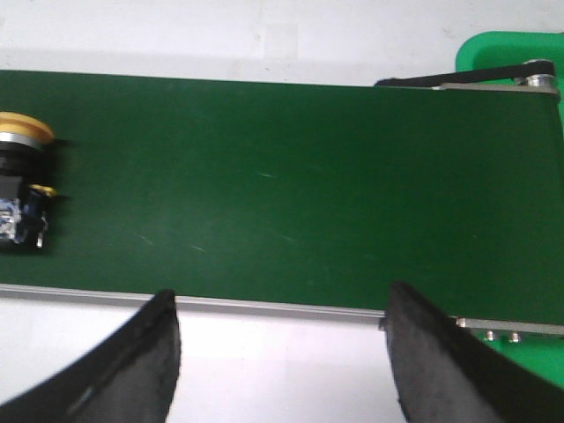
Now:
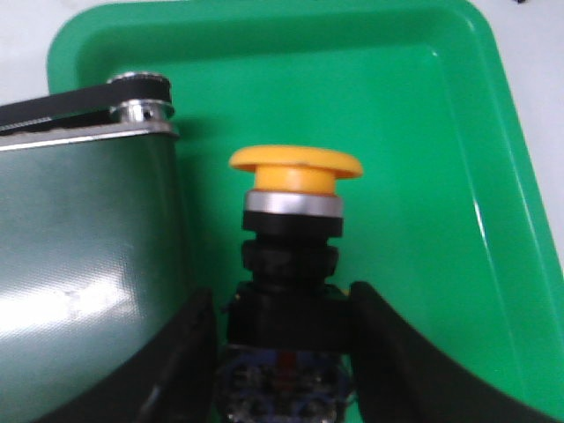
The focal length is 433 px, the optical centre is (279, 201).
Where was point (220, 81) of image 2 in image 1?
hidden
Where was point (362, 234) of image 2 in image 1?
out of view
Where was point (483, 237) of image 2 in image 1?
out of view
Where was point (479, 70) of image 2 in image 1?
out of view
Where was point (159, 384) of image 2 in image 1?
on the gripper
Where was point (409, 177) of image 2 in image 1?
out of view
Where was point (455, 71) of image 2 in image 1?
out of view
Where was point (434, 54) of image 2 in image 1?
out of view
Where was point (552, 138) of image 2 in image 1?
out of view
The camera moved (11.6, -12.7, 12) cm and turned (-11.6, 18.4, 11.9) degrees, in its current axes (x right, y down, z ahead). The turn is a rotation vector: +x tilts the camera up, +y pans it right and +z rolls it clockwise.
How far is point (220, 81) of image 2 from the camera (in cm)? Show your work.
In image 1: hidden, so can't triangulate
Estimated depth ≈ 26.9 cm
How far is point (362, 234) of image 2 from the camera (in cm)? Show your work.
In image 1: out of view, so can't triangulate
Estimated depth ≈ 27.2 cm
